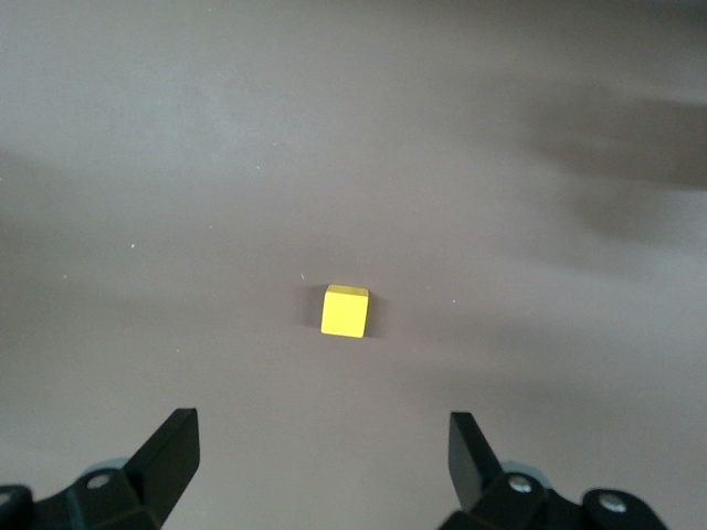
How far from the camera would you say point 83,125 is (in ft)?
1.718

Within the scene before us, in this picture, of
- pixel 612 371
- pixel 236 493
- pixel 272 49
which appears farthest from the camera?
pixel 236 493

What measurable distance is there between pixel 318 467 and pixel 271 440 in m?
0.075

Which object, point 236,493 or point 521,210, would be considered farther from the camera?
point 236,493

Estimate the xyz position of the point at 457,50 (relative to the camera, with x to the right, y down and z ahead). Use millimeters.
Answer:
(117, -250, 490)

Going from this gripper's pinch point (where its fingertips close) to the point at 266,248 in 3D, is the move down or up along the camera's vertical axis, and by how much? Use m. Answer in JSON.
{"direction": "up", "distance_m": 0.082}

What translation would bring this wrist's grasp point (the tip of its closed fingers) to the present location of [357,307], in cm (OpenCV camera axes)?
(1.2, -1.3, 33.0)

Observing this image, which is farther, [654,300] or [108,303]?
[108,303]

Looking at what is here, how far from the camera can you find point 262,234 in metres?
0.533

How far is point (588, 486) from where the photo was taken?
56.1 cm

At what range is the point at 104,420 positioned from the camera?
0.581 metres

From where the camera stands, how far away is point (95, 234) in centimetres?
54.3

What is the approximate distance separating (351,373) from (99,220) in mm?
377

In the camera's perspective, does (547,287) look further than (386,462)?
No

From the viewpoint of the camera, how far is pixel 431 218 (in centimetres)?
52.0

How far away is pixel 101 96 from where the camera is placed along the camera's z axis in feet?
1.698

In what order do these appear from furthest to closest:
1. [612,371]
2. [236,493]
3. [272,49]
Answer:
[236,493] → [612,371] → [272,49]

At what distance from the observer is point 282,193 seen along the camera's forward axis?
52.5 centimetres

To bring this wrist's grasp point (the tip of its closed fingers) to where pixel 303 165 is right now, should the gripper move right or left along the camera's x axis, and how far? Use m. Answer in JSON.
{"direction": "left", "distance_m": 0.054}

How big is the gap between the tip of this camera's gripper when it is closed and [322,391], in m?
0.411

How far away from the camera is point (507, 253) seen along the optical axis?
52.2 cm

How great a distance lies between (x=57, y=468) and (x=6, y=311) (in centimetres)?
23.1

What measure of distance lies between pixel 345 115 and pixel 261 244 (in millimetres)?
187

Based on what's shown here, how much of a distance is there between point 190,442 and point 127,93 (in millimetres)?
510

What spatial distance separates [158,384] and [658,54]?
28.85 inches

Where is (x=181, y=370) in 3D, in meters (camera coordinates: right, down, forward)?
(-0.232, 0.138, 0.565)

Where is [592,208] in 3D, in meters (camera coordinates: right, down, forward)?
(0.283, -0.070, 0.509)
